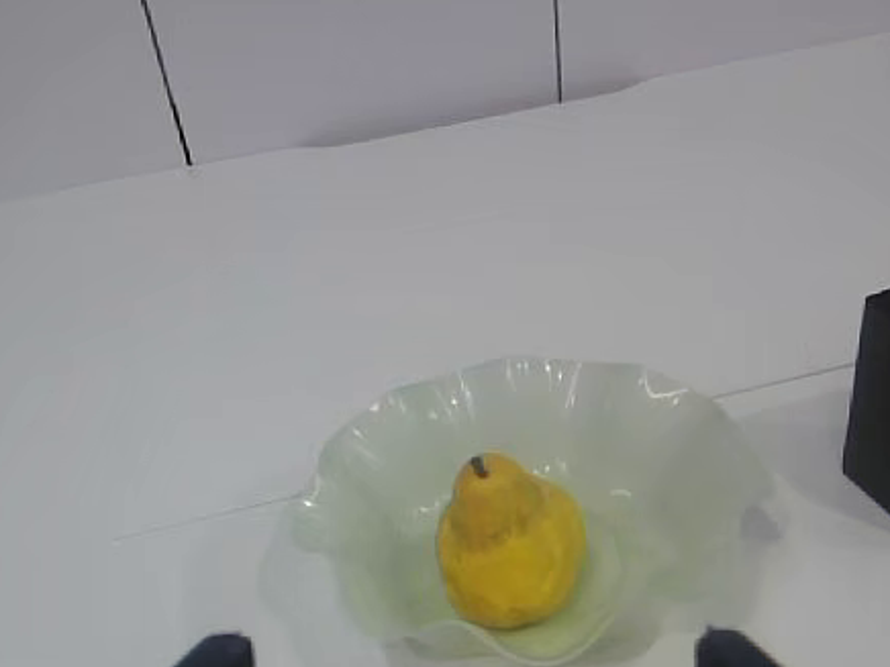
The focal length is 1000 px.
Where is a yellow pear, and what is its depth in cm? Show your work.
Position in the image: (511, 545)
Endpoints: (440, 520), (580, 575)
Size in pixels = √((580 − 440)² + (575 − 520)²) = 150 px
True size ≈ 6.8 cm
Depth = focal length × true size ÷ size in pixels = 1000 × 6.8 ÷ 150 = 45.3 cm
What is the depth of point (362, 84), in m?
1.043
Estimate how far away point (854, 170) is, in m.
0.845
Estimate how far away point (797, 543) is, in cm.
49.2
